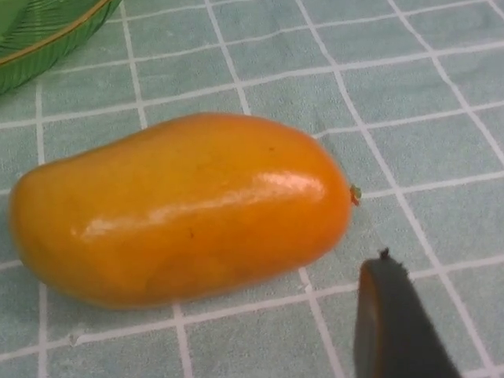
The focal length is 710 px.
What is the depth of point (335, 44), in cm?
36.0
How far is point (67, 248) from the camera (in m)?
0.228
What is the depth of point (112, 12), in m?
0.368
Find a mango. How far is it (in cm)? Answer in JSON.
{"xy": [173, 216], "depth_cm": 22.6}
